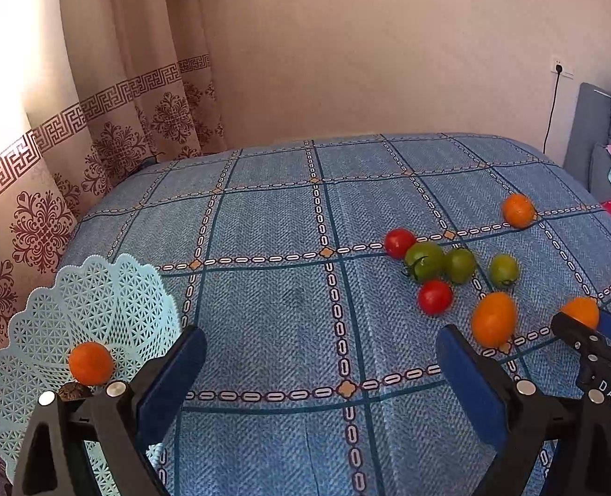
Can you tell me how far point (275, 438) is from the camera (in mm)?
150

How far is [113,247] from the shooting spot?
296 mm

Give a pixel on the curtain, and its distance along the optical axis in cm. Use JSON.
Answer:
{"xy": [103, 138], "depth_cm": 45.7}

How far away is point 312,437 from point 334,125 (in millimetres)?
1066

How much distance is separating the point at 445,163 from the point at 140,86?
2.241 feet

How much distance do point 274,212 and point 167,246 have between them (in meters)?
0.125

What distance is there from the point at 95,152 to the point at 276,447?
52.1cm

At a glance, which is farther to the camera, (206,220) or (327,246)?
(206,220)

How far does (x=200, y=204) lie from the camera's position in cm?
33.6

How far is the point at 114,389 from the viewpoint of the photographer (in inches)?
2.47

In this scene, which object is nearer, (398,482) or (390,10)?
(398,482)

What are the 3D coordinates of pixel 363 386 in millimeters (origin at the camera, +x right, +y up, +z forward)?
(37, -91, 170)

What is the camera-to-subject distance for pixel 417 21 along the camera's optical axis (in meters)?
0.734

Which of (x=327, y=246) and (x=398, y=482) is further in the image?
(x=327, y=246)

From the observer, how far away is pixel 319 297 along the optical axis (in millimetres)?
229

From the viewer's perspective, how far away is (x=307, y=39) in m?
0.812

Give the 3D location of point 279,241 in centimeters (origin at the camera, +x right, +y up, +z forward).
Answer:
(-2.6, 0.6, 28.1)

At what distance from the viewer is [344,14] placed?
0.746 metres

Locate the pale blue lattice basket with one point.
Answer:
[65, 306]
